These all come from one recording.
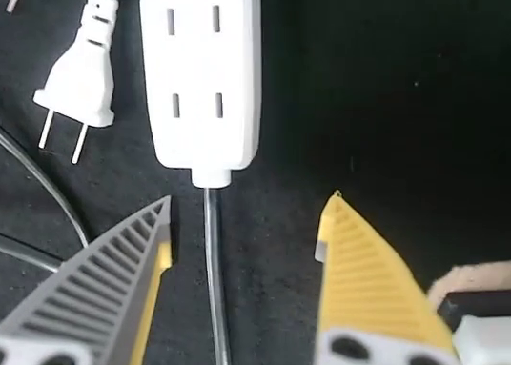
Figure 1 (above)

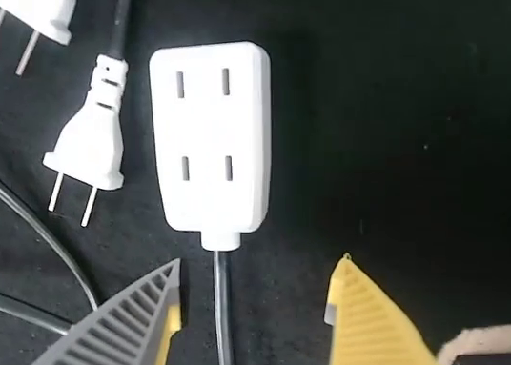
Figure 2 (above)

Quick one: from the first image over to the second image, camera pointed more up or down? Up.
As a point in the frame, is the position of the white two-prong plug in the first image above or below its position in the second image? Above.
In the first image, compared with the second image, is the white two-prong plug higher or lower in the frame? Higher.
